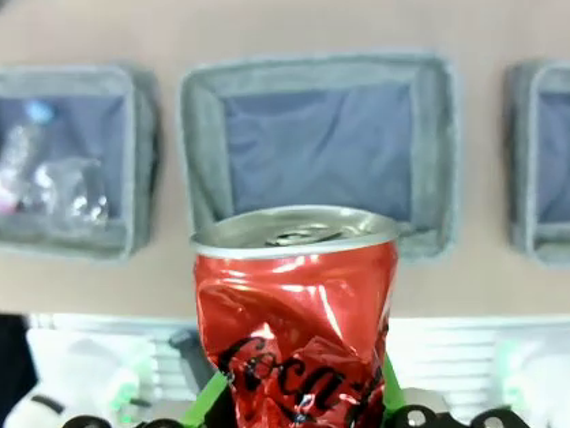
distance between point (30, 77) and the crushed red can at pixel (297, 350):
55 centimetres.
distance between point (543, 398) and point (387, 421):
70 centimetres.
distance between point (72, 282) and point (341, 29):
48 centimetres.
distance between point (202, 123) and point (351, 390):
48 centimetres.
the crushed red can at pixel (297, 350) depth:
12 centimetres.
point (341, 29) z distance from camera:
55 centimetres.
distance camera to point (351, 390):
12 centimetres.
depth at point (202, 123):
56 centimetres.
